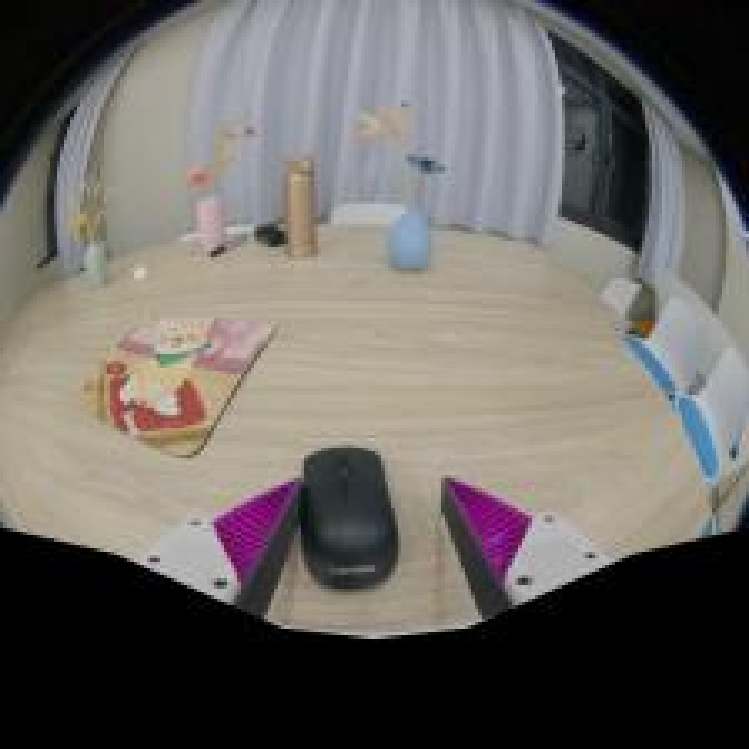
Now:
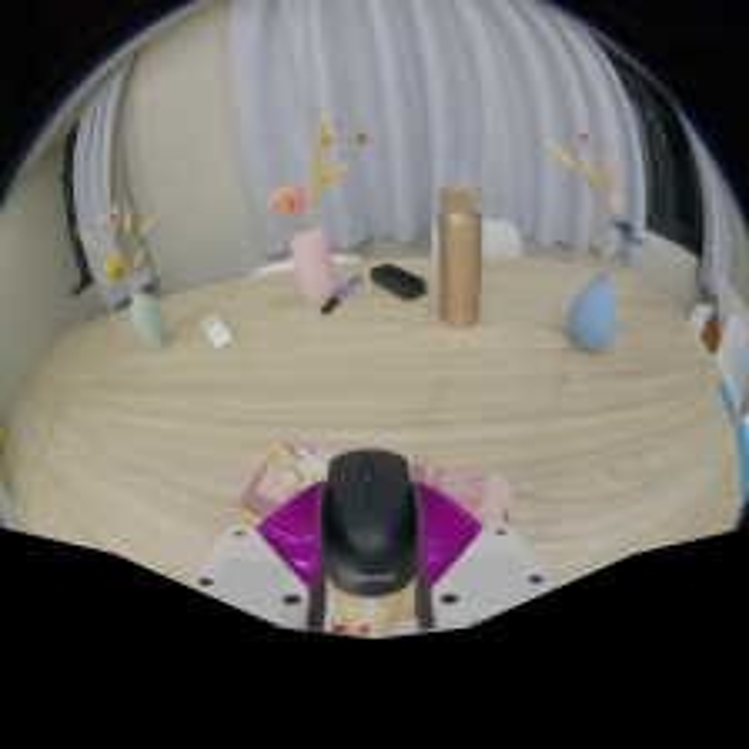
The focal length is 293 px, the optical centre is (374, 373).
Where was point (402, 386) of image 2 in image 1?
[235, 286]
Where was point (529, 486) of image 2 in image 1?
[290, 331]
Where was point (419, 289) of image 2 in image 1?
[280, 238]
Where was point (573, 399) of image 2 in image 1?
[365, 293]
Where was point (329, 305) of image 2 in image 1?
[216, 252]
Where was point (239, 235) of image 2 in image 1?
[177, 214]
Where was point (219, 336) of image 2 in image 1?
[140, 273]
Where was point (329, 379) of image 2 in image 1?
[194, 286]
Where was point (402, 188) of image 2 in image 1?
hidden
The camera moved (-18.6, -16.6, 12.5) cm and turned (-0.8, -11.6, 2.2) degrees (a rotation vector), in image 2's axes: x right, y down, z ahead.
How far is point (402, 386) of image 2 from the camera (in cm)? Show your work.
In image 1: (235, 286)
Lens distortion: too large to triangulate
Estimated depth ≈ 36.3 cm
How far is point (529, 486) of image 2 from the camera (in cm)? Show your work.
In image 1: (290, 331)
Lens distortion: too large to triangulate
Estimated depth ≈ 24.2 cm
